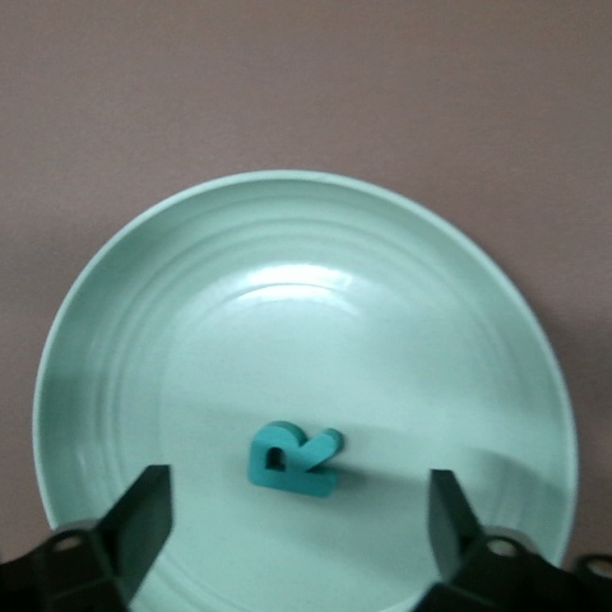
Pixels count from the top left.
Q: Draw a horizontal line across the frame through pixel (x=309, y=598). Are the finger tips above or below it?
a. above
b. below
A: a
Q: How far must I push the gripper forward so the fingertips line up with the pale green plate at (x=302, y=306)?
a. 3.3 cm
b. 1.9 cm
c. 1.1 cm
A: a
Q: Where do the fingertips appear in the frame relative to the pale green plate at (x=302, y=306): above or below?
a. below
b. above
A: a
